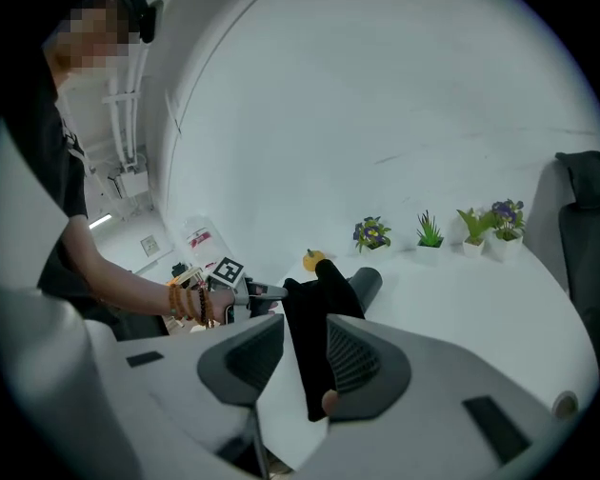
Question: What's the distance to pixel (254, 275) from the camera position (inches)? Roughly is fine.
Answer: 46 in, roughly.

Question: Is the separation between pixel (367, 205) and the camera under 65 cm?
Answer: Yes

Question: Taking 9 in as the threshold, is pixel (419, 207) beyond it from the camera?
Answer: Yes

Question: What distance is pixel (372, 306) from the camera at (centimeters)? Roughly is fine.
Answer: I'd estimate 31 cm.

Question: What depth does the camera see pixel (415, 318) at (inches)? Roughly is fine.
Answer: It's about 9 in away.

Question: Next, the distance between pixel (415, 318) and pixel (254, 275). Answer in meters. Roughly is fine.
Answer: Estimated: 1.15 m.

